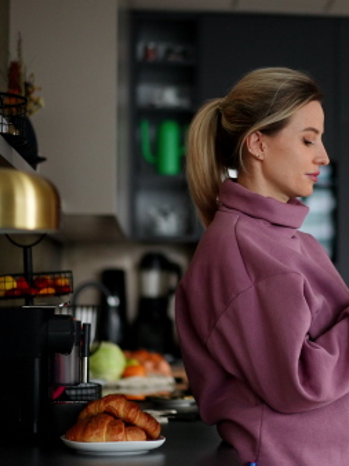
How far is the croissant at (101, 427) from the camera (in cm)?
167.8
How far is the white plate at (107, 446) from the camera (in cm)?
166.4
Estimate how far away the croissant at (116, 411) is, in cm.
173.0
